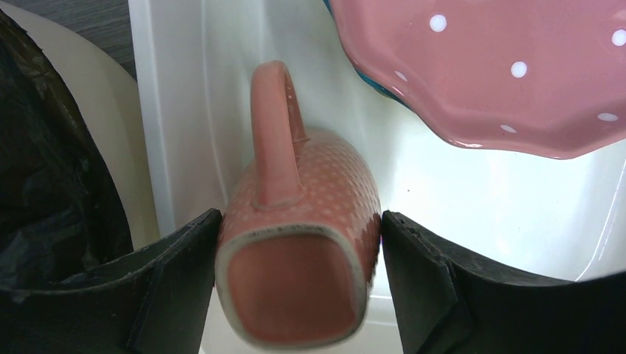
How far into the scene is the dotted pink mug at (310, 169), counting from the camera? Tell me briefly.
Looks like 12.0 centimetres.
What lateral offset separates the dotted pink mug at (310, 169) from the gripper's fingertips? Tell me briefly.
Something like 0.2 centimetres right.
